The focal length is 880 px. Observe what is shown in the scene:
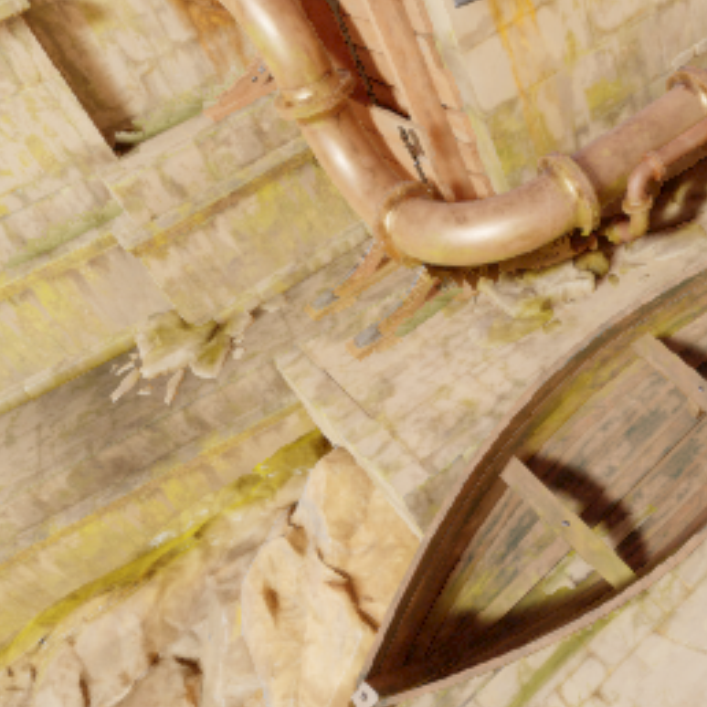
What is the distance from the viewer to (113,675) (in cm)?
894

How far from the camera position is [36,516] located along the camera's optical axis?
9416 millimetres

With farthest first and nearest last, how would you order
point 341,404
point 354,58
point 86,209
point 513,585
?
point 86,209 > point 354,58 > point 341,404 > point 513,585

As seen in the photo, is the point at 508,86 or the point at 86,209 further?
the point at 86,209

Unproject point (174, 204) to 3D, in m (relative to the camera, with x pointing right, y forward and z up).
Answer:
(-1.68, 9.70, 1.46)

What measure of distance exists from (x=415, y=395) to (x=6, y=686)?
512 centimetres

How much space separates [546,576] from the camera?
704 cm

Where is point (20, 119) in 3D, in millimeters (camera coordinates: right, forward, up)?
(-3029, 9643, 2182)

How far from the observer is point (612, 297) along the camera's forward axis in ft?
25.3

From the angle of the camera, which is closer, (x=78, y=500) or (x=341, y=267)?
(x=78, y=500)

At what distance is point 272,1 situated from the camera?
792 cm

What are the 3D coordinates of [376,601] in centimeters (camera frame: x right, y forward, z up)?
(23, 756, -216)

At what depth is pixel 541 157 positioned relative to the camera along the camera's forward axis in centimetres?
732

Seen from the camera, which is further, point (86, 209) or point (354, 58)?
point (86, 209)

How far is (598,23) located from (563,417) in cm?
334

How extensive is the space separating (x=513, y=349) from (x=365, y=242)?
312cm

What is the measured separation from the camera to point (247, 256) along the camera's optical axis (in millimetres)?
10050

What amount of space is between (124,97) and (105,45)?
0.50 meters

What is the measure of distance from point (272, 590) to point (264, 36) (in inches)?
190

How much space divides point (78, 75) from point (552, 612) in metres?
7.05

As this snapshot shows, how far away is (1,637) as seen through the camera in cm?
982

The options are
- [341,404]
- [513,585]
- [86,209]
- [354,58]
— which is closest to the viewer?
[513,585]

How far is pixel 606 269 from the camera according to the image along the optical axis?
7970 millimetres
